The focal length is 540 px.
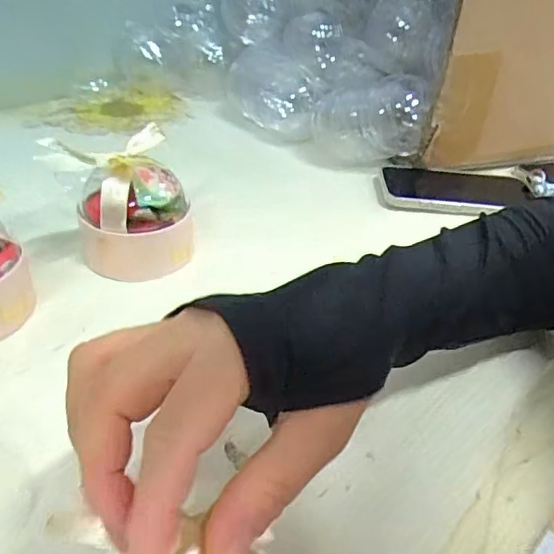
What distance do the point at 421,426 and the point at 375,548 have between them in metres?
0.080

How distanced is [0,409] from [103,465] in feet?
0.570

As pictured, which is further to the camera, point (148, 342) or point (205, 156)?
point (205, 156)

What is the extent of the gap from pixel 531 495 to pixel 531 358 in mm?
109

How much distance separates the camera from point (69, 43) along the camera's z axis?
0.987 metres

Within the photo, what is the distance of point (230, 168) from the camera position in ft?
1.947

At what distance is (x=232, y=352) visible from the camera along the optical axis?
0.168 meters

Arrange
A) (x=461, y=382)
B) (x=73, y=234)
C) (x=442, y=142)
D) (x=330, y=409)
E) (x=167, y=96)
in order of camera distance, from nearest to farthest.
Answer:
(x=330, y=409) → (x=461, y=382) → (x=73, y=234) → (x=442, y=142) → (x=167, y=96)

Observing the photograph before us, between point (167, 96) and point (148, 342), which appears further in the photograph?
point (167, 96)

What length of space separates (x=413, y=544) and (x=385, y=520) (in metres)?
0.015

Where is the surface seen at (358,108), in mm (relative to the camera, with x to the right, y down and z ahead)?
(84, -174, 559)

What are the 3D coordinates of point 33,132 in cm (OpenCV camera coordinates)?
(-28.5, -16.8, 63.4)

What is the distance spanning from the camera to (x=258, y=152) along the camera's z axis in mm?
623

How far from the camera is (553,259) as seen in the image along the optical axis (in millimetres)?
299

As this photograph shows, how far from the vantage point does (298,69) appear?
607 millimetres

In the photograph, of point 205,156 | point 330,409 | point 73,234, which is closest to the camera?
point 330,409

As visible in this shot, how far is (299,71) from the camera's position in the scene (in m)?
0.605

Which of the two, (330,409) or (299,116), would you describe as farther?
(299,116)

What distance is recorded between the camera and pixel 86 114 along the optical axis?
672mm

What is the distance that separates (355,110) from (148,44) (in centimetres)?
32.9

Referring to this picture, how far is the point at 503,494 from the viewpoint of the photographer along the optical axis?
10.89 inches

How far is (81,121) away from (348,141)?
323 mm

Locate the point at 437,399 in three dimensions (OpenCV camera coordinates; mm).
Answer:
(97, 74, 326)
